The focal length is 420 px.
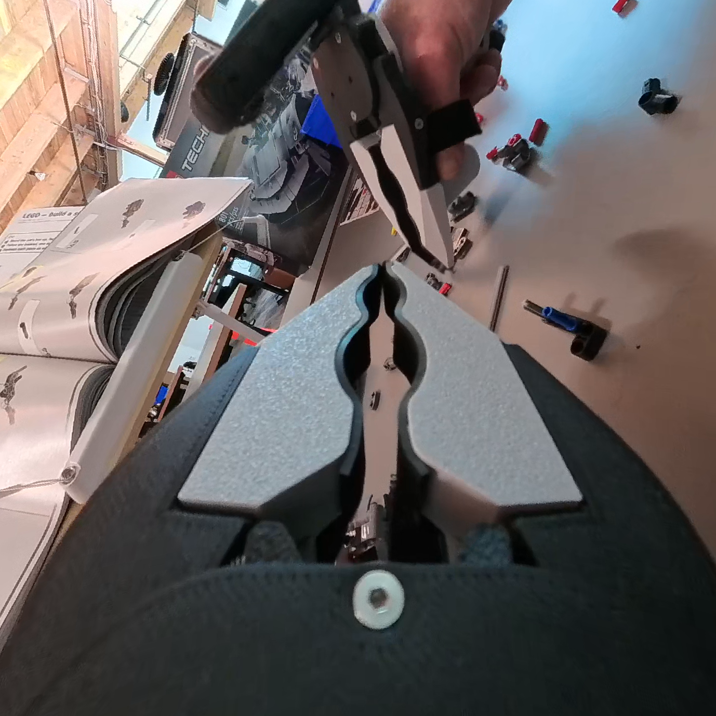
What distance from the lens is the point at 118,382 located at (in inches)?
13.23

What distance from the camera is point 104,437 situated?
33.0 cm

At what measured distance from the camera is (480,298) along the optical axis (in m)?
0.26

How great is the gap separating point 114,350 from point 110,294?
0.146 ft

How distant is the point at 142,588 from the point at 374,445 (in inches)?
10.33

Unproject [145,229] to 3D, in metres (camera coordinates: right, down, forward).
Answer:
(-0.213, -0.136, 0.427)

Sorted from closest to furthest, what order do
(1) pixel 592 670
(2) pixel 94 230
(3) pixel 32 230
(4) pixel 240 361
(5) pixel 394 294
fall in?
(1) pixel 592 670 → (4) pixel 240 361 → (5) pixel 394 294 → (2) pixel 94 230 → (3) pixel 32 230

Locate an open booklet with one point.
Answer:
(18,350)

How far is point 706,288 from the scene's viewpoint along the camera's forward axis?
0.454 feet

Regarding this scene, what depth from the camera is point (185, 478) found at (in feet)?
0.23

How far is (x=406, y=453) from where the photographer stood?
0.07m

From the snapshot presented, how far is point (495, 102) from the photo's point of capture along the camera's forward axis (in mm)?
318

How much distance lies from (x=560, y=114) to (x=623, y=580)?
0.28 meters

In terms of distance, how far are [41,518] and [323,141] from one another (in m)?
0.65

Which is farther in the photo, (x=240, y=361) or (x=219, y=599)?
(x=240, y=361)

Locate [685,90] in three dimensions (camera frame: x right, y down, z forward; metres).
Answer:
(0.148, -0.121, 0.165)

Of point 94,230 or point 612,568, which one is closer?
point 612,568

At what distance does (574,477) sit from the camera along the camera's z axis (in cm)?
6.8
